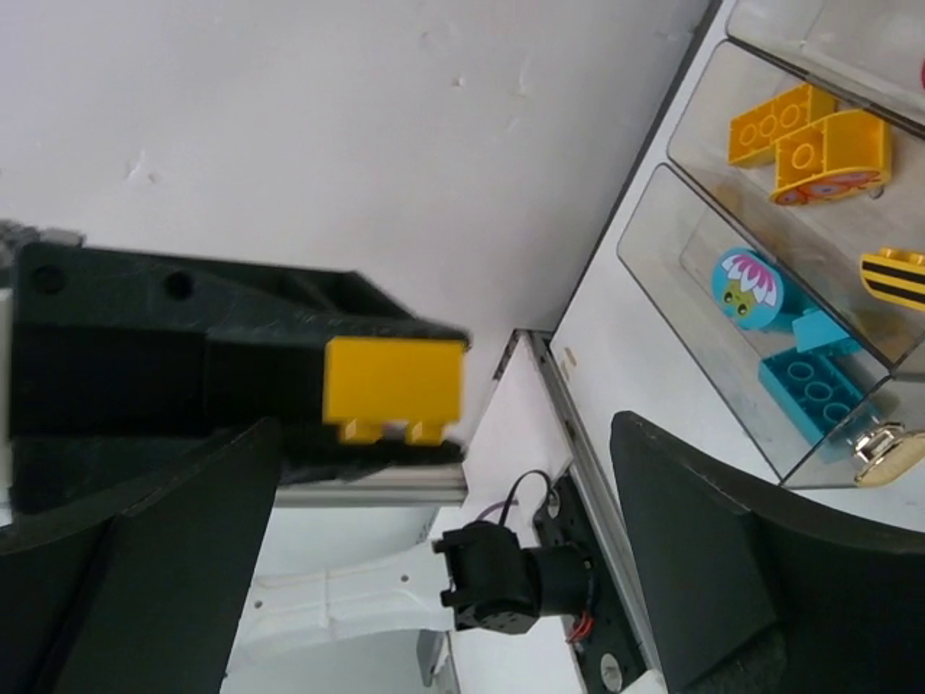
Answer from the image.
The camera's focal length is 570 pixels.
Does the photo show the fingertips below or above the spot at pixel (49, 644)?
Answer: above
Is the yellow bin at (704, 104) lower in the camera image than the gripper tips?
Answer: no
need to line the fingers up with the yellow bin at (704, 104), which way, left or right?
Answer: right
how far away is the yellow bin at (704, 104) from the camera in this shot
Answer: about 44.6 centimeters
